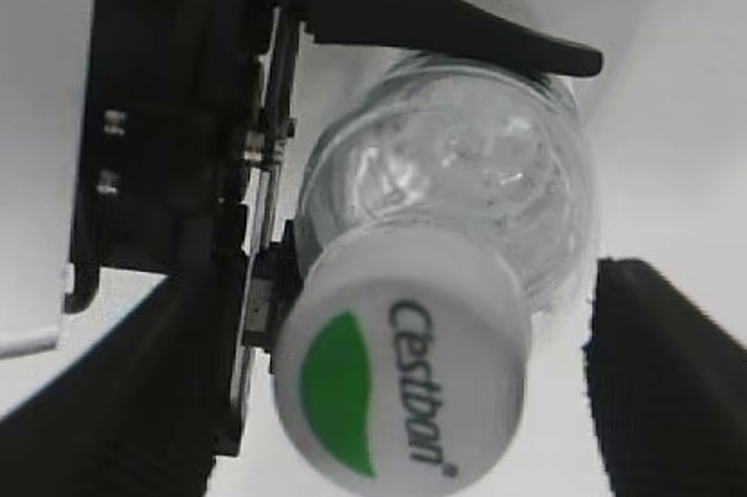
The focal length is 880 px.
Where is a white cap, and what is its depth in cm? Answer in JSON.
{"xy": [402, 348], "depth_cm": 10.2}
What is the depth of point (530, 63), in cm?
19.8
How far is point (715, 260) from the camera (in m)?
0.272
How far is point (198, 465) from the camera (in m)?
0.109
